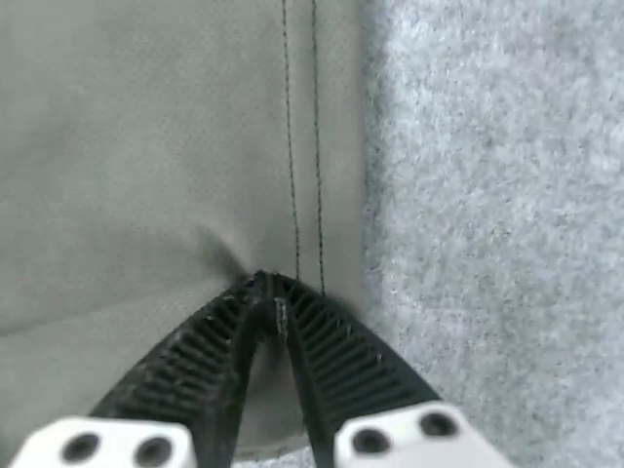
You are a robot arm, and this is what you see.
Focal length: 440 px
Please compute the straight-line distance between the surface at (138,153) and the surface at (525,428). [centimeters] No need to be exact. Say it as you would aloud.

sixteen centimetres

how far away is the surface at (525,428) from the camera in this shot
[centimeters] No need to be exact. Say it as you would aloud.

sixteen centimetres

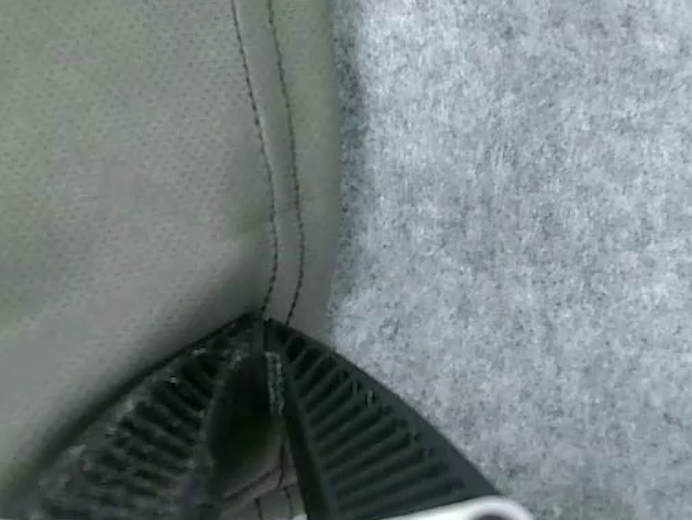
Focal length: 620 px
Please compute the straight-line distance between the surface at (367,89) and the surface at (398,18). [centimeters] No need to be exact. Say it as you would aloud.

two centimetres

how far away is the surface at (95,87) from the camera in this shot
[centimeters] No need to be exact. Say it as you would aloud.

twelve centimetres

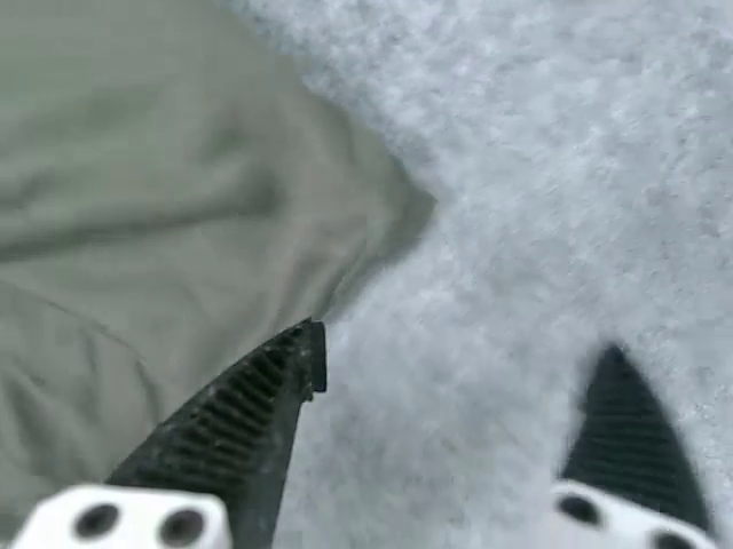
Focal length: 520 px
Please compute the straight-line distance between the surface at (428,20) and the surface at (80,229). [centimeters] No need to be exact. Say it as you would aloud.

thirteen centimetres

how far away is the surface at (428,20) from the camera in this shot
[centimeters] No need to be exact. Say it as you would aloud.

sixteen centimetres

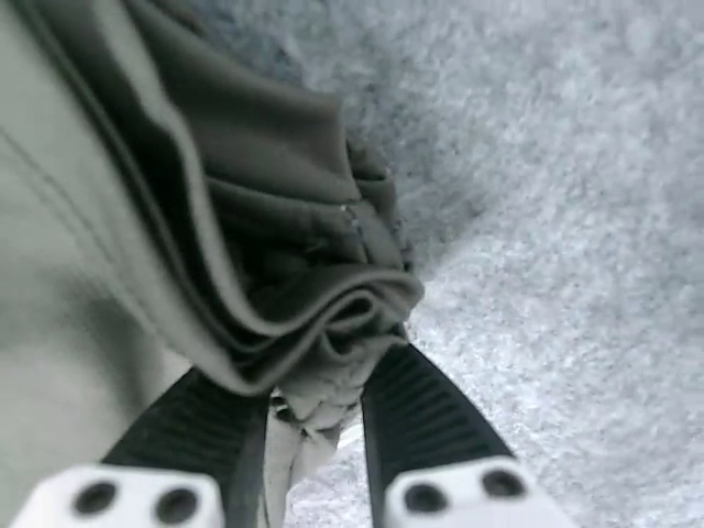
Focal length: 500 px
Please compute the straight-line distance between the surface at (409,35) and the surface at (572,272). [centimeters] No need to be exact. Say it as you would aloud.

six centimetres

how far away is the surface at (409,35) from the camera in this shot
[centimeters] No need to be exact. Say it as you would aloud.

eight centimetres

